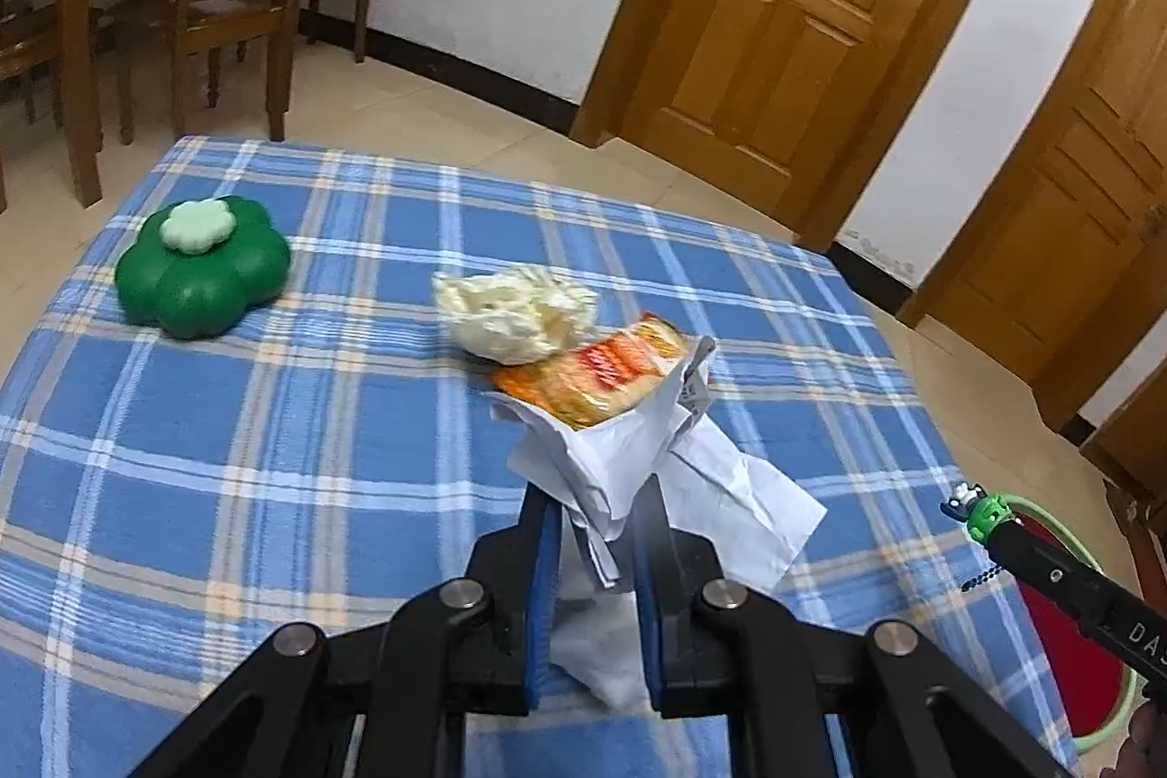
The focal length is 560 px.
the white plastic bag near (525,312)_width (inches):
1.7
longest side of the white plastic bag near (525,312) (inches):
2.6
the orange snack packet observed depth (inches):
9.7
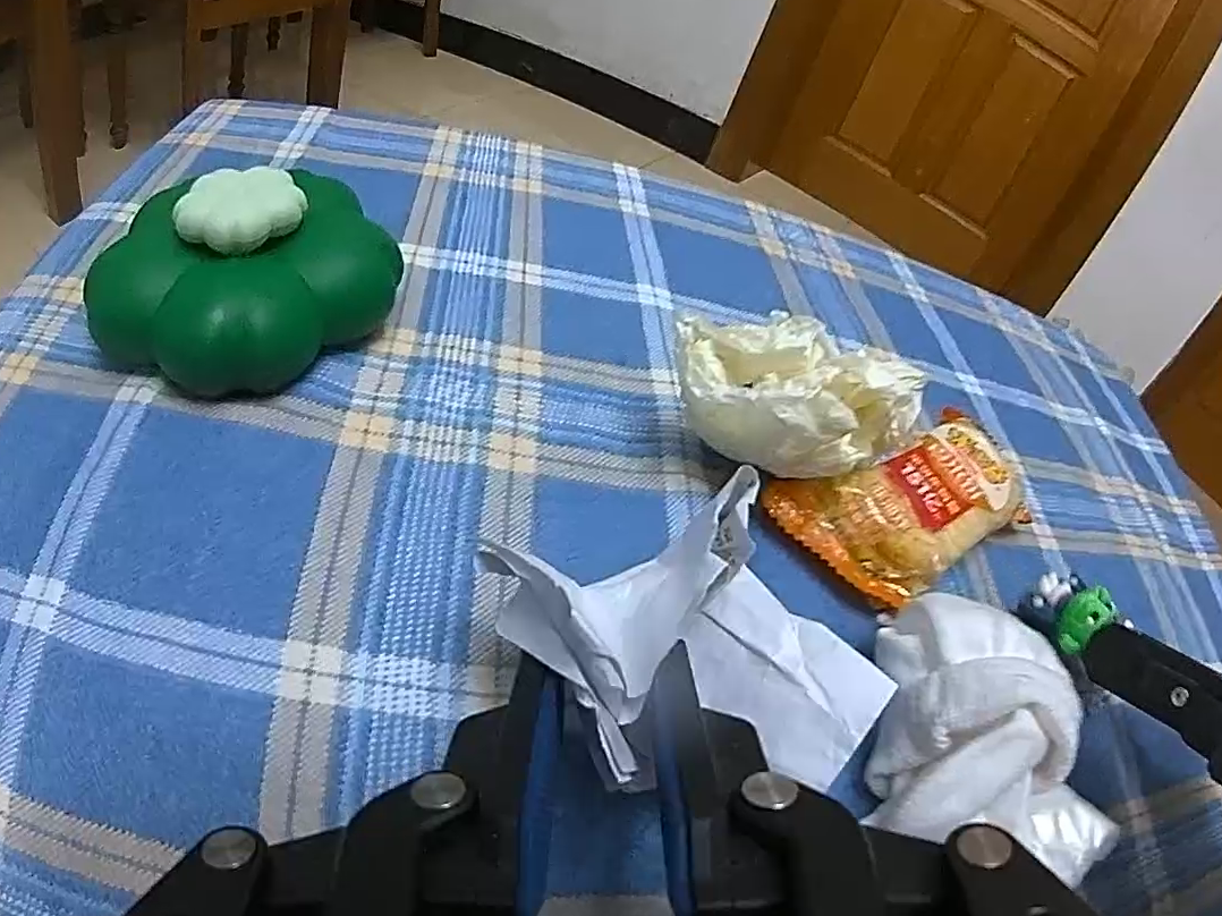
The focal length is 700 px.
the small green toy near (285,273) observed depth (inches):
6.4
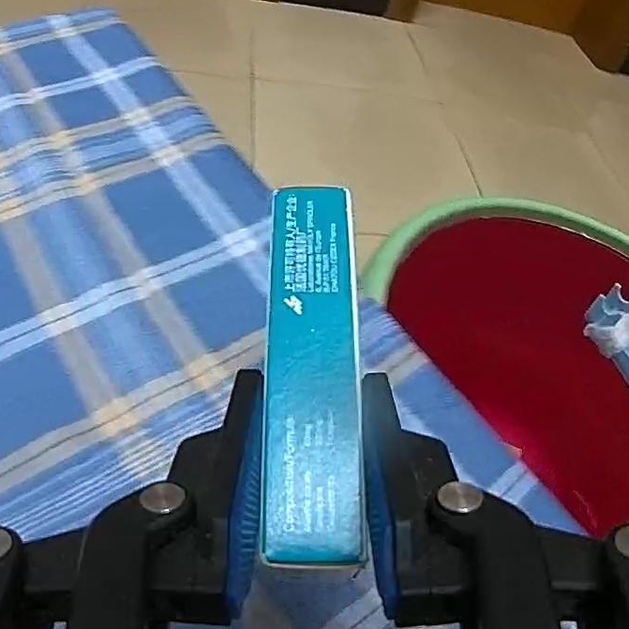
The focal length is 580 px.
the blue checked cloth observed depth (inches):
9.1
